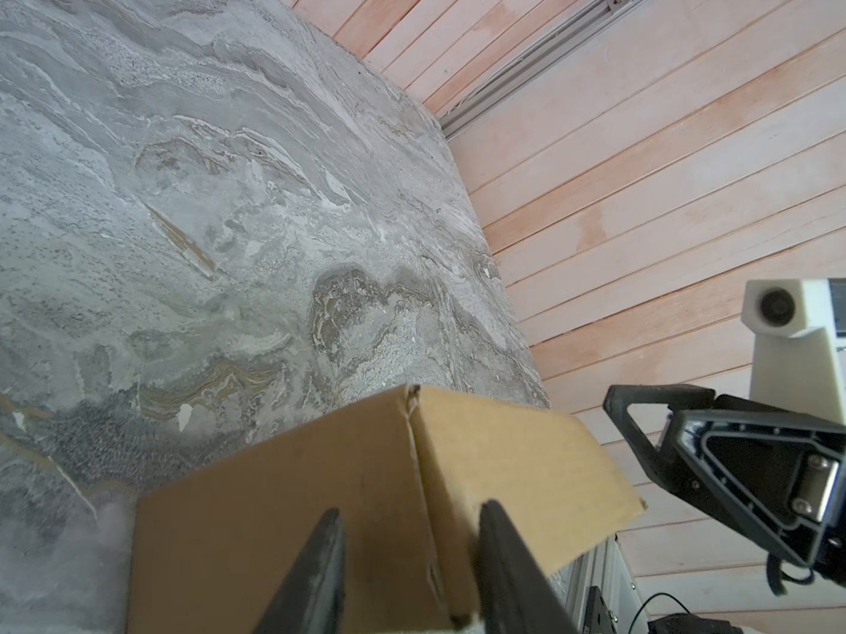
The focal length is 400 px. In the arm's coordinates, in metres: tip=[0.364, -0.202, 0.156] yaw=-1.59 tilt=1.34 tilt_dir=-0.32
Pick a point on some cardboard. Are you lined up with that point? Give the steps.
Cardboard: at (282, 517)
Where the gripper would land, going straight down: (412, 521)
Offset right in the image ≈ -0.005 m
Offset up in the image ≈ 0.007 m
Image right, in the arm's axes = (cos(yaw), sin(yaw)) = (cos(-1.59), sin(-1.59)) = (-0.019, -1.000)
Image up, in the arm's axes = (-sin(yaw), cos(yaw)) = (1.000, -0.019)
Move = offset right × image right + offset up × image up = -0.005 × (-0.019, -1.000) + 0.007 × (1.000, -0.019) = (0.007, 0.005) m
New position = tip + move = (0.364, -0.202) + (0.007, 0.005) = (0.371, -0.197) m
Length of the move = √(0.007² + 0.005²) = 0.009 m
Lined up (within 0.02 m)? 0.009 < 0.02, so yes
